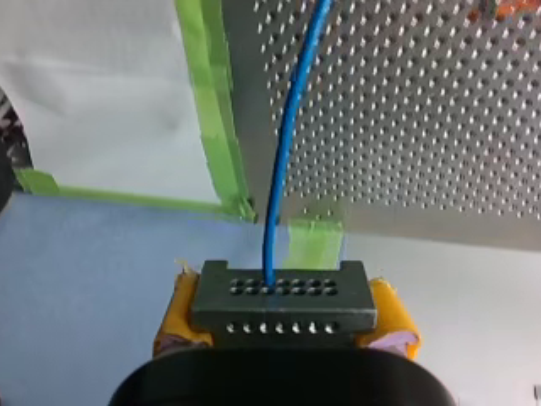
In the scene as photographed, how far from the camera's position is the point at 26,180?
0.733 m

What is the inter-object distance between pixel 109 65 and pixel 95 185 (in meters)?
0.218

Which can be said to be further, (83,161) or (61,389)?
(61,389)

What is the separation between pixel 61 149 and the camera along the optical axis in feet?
2.172

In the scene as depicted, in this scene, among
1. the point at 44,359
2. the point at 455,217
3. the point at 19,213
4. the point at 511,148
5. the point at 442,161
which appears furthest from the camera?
the point at 44,359

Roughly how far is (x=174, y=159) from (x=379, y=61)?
0.277 meters

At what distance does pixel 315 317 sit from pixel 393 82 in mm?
388

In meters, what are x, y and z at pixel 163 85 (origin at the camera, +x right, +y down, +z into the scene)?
(-0.110, -0.120, 0.528)

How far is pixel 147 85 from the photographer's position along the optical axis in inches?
21.00

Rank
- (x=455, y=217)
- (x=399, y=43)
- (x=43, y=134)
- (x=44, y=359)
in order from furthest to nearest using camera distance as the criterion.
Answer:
(x=44, y=359) > (x=43, y=134) > (x=455, y=217) > (x=399, y=43)

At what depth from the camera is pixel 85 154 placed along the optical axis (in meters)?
0.652

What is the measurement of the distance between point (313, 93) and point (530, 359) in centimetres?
76.0

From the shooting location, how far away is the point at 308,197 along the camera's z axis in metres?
0.609

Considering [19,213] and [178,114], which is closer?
[178,114]

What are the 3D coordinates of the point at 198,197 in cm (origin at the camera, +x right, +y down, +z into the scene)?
(-9.4, -0.8, 66.5)

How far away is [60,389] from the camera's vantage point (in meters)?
0.954

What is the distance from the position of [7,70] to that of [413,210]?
0.492 m

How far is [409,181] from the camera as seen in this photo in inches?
21.74

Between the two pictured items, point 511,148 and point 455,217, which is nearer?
point 511,148

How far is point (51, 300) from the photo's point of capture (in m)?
0.877

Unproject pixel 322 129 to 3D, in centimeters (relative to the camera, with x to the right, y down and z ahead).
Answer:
(5.3, -7.5, 52.2)

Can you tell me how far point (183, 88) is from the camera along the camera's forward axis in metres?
0.523

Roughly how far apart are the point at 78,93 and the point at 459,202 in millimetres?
439
